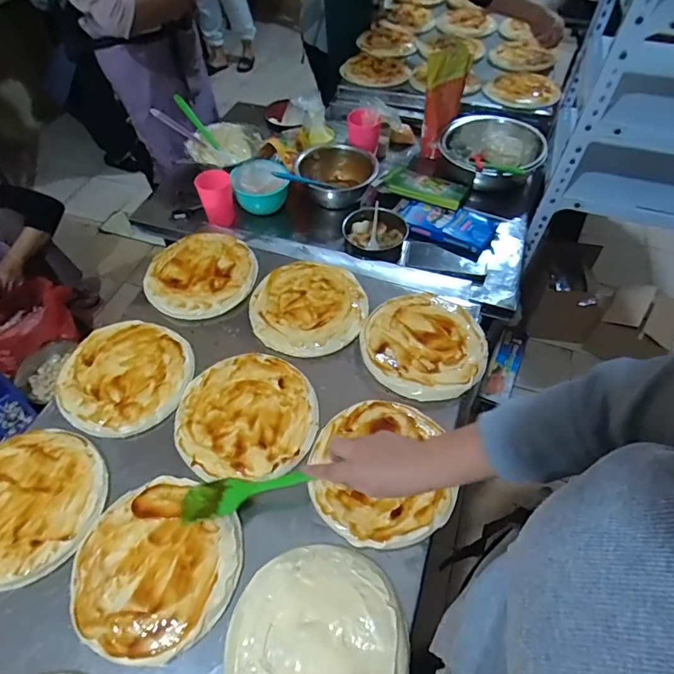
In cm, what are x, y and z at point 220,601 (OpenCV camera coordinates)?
(-13.5, 30.7, 52.5)

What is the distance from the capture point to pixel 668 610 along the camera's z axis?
0.623 feet

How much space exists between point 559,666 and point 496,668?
0.113 m

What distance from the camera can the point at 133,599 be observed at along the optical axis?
52.6 cm

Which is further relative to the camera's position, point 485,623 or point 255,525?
point 255,525

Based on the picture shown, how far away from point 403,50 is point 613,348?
1.261m

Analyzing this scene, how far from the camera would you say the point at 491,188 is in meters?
1.099

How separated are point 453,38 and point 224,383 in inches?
57.11

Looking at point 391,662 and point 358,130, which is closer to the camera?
point 391,662

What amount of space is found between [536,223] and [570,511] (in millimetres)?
929

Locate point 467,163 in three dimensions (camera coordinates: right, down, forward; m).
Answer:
(0.325, -0.431, 1.125)

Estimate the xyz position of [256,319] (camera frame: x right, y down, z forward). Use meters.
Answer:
(-0.138, -0.029, 0.771)

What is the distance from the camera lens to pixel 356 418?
0.664 m

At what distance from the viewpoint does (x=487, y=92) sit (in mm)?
1273

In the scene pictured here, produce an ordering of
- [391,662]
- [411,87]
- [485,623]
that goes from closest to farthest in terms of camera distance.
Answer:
[485,623], [391,662], [411,87]

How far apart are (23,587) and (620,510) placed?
0.651 meters

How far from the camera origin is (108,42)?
1170 millimetres

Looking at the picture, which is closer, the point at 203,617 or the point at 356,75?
the point at 203,617

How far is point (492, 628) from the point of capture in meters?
0.332

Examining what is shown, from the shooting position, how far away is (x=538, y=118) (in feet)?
3.975

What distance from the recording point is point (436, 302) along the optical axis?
0.789 meters

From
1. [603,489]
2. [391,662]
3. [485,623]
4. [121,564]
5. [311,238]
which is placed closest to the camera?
[603,489]

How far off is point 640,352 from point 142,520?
167.7 cm
